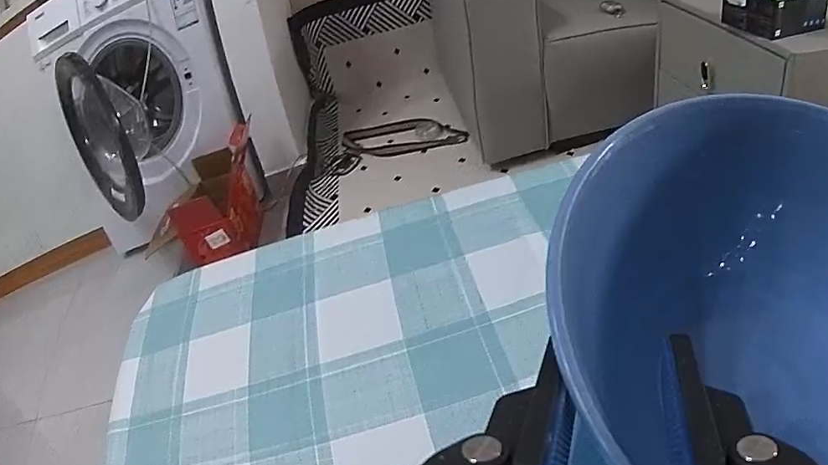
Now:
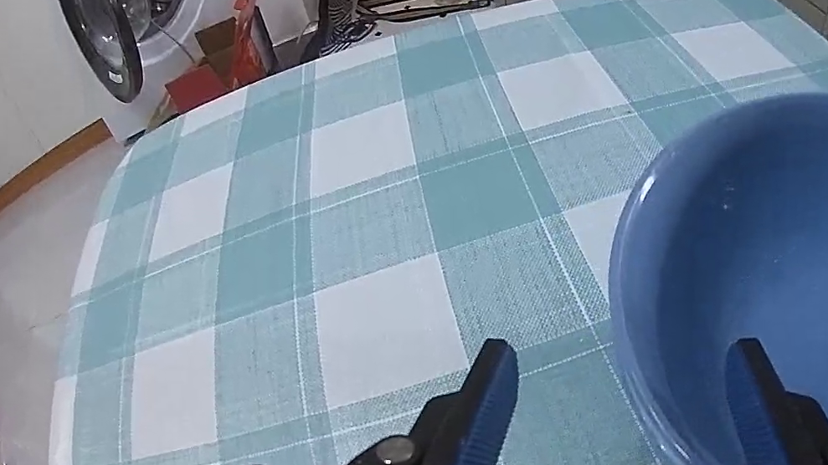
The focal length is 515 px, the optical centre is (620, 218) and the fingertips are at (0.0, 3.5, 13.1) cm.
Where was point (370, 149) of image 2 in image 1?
[365, 323]
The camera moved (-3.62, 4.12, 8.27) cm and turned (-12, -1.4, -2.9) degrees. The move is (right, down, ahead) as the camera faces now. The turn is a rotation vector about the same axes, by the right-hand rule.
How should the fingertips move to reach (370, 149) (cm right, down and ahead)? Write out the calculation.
In image 1: (365, 323)
Lens distortion: too large to triangulate
Depth ~ 31.8 cm
Right of the camera ~ -17.0 cm
Down from the camera ~ -4.7 cm
Offset = (right, down, depth) - fingertips = (-17.0, -4.7, 31.8) - (0.0, 3.5, 13.1) = (-17.0, -8.2, 18.7) cm
Between the fingers? no
